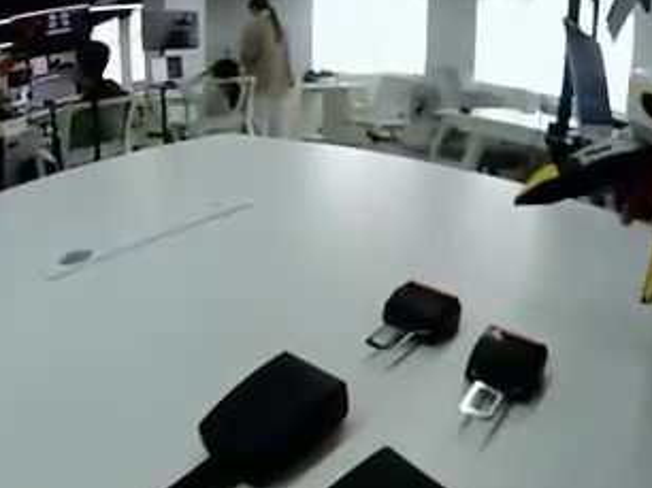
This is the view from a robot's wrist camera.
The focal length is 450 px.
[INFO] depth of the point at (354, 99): 4.132 m
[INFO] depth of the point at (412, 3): 4.572 m
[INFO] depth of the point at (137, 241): 0.499 m
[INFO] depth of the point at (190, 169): 0.800 m
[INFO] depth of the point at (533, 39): 3.884 m
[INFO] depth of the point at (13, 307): 0.359 m
